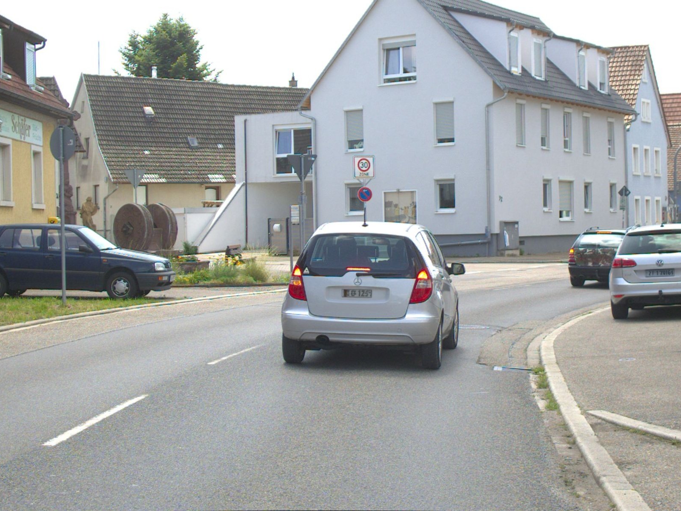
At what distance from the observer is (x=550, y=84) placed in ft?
195

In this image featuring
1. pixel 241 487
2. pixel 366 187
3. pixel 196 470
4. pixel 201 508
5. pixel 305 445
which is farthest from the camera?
pixel 366 187

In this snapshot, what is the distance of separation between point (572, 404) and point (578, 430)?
4.65 ft

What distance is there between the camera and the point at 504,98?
184 feet

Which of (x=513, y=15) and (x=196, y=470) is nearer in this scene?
(x=196, y=470)

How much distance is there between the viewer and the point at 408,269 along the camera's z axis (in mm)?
15390

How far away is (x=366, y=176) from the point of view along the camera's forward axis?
57.7 metres

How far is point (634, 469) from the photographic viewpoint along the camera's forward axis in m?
9.42

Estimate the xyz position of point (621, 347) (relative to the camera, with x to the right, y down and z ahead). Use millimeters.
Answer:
(3460, 1127, 18063)

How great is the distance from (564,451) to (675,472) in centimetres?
119

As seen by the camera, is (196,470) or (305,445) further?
(305,445)

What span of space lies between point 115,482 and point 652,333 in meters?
12.5

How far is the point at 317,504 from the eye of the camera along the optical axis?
808cm

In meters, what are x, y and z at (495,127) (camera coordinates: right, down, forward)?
(5.98, -4.93, 56.43)

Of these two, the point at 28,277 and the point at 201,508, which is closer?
the point at 201,508

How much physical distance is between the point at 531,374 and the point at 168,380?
4.05m

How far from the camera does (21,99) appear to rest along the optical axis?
39265mm

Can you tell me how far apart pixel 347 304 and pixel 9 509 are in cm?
762

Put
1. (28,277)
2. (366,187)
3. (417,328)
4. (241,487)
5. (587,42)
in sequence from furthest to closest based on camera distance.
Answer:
1. (587,42)
2. (366,187)
3. (28,277)
4. (417,328)
5. (241,487)

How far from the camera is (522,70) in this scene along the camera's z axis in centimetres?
5798

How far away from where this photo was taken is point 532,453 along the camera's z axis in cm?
1013

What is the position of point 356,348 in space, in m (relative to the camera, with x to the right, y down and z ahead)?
(0.17, 0.99, 15.65)

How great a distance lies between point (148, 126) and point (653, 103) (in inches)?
1052
